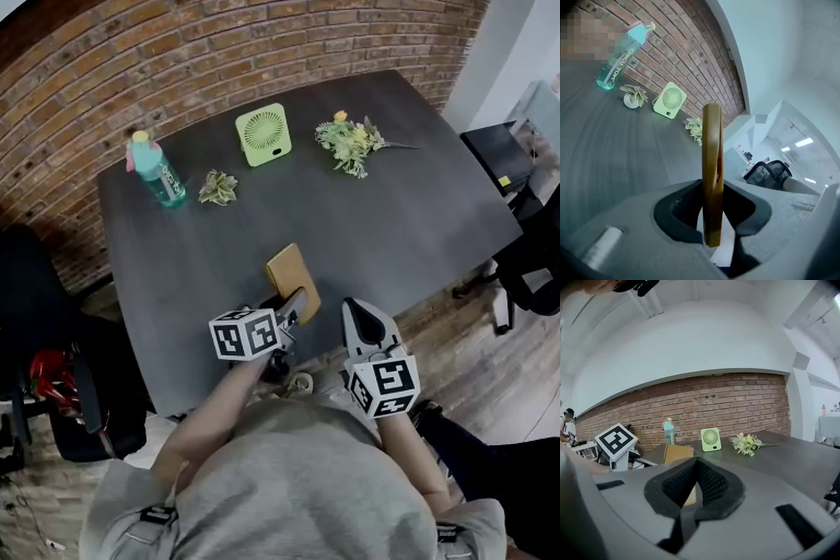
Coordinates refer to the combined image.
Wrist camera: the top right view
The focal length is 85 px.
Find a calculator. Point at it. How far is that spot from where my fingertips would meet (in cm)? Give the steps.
Where the fingertips would meet: pixel (718, 176), depth ≈ 11.0 cm
Calculator: pixel (713, 158), depth ≈ 8.4 cm
Ahead = object depth − fingertip depth = 8.4 − 11.0 = -2.6 cm
Right of the fingertips ≈ -0.8 cm
Down from the fingertips ≈ -3.2 cm
Distance = √(ahead² + right² + down²) = √((-2.6)² + (-0.8)² + (-3.2)²) = 4.2 cm
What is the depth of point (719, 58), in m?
0.556
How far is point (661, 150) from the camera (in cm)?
23.2
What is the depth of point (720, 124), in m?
0.094
